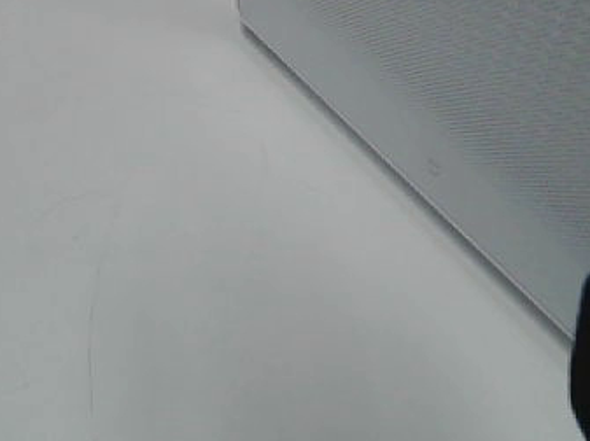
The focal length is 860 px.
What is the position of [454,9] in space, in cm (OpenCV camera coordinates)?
(6.8, -9.1, 37.4)

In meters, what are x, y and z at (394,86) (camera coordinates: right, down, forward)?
(0.051, -0.068, 0.440)

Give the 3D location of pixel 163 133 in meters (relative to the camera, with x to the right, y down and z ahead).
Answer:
(-0.077, -0.050, 0.497)

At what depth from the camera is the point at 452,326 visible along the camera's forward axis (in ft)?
1.40

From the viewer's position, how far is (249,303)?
429 mm

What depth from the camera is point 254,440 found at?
38.7cm

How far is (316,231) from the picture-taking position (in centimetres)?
45.7

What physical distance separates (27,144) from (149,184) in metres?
0.08

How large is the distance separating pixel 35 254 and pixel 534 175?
24.8 centimetres

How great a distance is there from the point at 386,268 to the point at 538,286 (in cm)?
7.2

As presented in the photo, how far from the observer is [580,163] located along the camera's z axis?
0.36m

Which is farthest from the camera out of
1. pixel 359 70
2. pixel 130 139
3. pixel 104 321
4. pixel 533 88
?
pixel 130 139

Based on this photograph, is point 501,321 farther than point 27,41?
No

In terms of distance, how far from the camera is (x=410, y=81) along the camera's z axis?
0.42 metres

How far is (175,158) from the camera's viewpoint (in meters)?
0.49

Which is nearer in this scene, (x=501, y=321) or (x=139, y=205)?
(x=501, y=321)

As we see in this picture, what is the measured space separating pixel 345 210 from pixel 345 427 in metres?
0.12

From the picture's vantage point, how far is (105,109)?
508 millimetres

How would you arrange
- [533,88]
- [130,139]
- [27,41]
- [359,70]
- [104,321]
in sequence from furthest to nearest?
[27,41], [130,139], [359,70], [104,321], [533,88]

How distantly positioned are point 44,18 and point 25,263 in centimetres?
19.8

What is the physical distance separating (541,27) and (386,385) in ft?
0.57

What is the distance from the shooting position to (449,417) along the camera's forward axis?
0.40m

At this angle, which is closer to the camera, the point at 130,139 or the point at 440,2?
the point at 440,2
